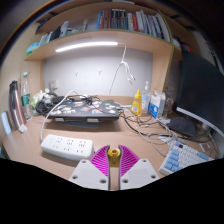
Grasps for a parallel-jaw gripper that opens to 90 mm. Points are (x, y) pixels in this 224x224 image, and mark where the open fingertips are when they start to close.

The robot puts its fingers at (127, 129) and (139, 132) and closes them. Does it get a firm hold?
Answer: No

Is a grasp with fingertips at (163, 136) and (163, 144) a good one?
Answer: No

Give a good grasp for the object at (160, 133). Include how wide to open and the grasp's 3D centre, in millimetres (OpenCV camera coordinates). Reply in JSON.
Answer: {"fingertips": [[137, 137], [140, 129]], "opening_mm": 55, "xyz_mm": [110, 88, 340]}

